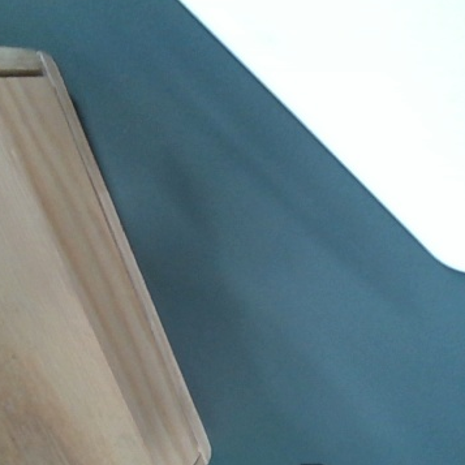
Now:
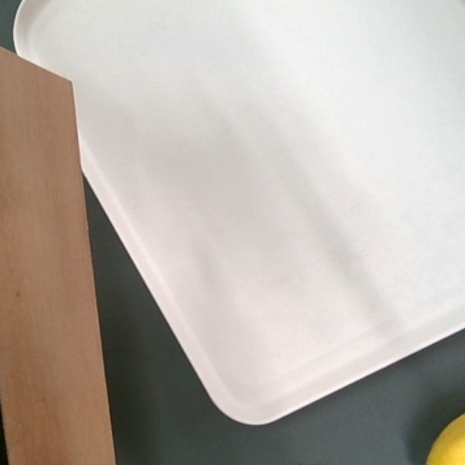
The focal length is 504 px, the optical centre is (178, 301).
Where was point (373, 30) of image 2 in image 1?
out of view
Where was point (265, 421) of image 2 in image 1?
out of view
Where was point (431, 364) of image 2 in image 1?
out of view
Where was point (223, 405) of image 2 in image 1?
[448, 259]
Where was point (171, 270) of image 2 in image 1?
[340, 105]
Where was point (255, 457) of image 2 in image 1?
out of view
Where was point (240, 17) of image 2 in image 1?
out of view
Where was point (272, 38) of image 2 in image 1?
out of view
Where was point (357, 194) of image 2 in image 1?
out of view
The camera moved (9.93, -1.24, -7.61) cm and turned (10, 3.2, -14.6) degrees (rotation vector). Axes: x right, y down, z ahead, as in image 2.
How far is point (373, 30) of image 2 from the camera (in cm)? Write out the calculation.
In image 1: out of view, so can't triangulate
Depth: about 29.9 cm
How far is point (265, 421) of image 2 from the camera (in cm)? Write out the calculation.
In image 1: out of view, so can't triangulate
Depth: about 35.5 cm
